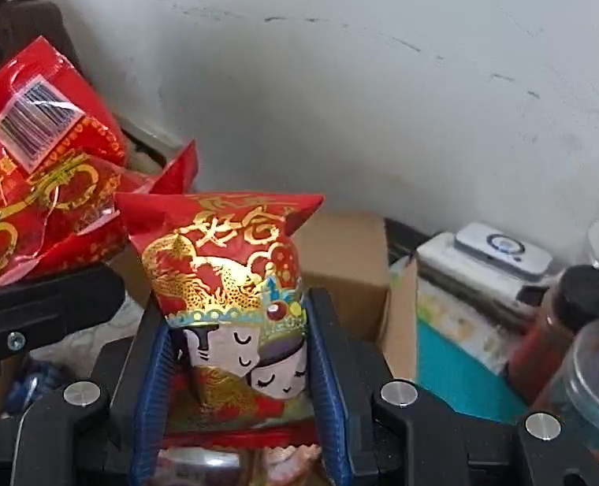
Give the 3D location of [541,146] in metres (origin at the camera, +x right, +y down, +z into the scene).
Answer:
(0.224, -0.079, 0.399)

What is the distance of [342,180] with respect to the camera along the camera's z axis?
0.602m

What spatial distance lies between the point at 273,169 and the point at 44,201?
0.575m

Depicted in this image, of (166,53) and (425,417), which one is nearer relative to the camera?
(425,417)

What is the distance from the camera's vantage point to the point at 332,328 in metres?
0.104

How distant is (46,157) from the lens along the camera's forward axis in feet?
0.464

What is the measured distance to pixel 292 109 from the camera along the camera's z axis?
1.993ft

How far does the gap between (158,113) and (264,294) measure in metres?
0.836

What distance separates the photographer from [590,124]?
1.168 ft

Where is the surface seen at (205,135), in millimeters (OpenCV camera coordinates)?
(-155, -176, 777)

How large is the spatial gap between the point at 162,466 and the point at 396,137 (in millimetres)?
398

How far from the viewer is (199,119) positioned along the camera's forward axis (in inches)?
30.27

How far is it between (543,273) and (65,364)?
1.279ft

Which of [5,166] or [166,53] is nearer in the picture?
[5,166]

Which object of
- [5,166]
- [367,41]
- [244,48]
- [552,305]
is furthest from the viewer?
[244,48]

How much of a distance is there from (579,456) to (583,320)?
0.272 meters

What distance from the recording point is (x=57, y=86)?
0.141 meters

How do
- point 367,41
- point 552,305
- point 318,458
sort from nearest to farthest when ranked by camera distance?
point 318,458
point 552,305
point 367,41

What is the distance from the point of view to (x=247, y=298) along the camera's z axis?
0.325ft

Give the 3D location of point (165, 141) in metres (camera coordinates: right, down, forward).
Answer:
(-0.250, -0.187, 0.864)

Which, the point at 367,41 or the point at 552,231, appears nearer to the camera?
the point at 552,231

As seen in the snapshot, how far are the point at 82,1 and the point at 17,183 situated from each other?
3.252 ft

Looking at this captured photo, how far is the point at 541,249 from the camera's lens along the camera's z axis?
0.434m
